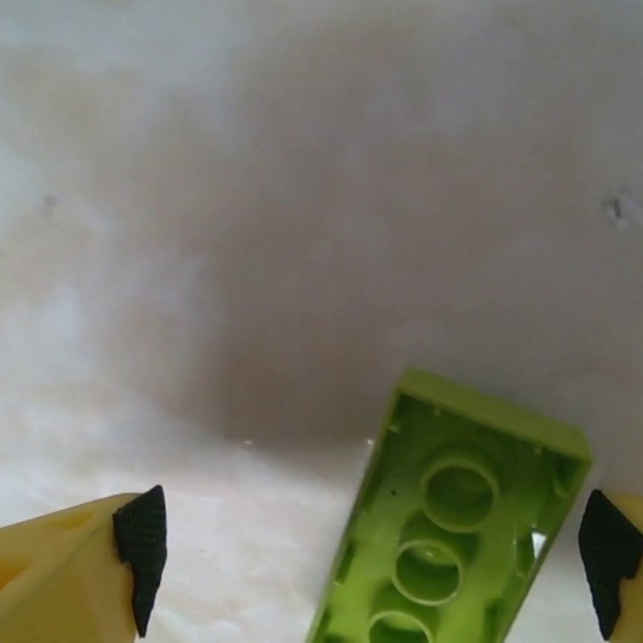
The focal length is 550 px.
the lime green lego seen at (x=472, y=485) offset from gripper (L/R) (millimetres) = 17 to the right
